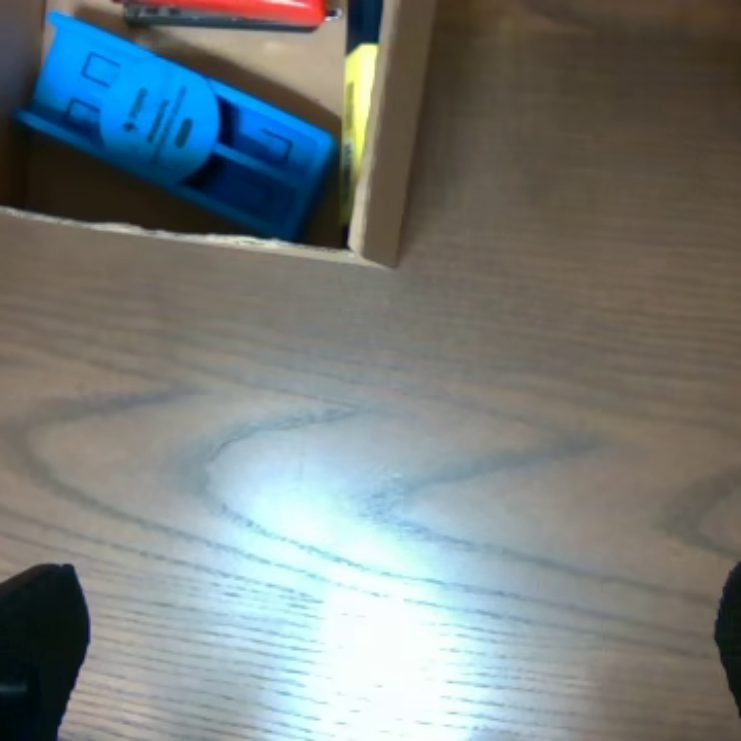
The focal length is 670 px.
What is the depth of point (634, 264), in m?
0.300
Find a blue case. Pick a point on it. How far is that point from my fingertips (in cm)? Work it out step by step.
Where the fingertips would meet: at (396, 613), depth: about 9.5 cm
Blue case: at (241, 157), depth: about 28.7 cm
Ahead = object depth - fingertip depth = 28.7 - 9.5 = 19.2 cm
Right of the fingertips: about -6.7 cm
Down from the fingertips: about -12.6 cm
Distance = sqrt(ahead^2 + right^2 + down^2) = sqrt(19.2^2 + (-6.7)^2 + (-12.6)^2) = 23.9 cm
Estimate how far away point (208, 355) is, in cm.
32.5
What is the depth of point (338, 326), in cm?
31.7
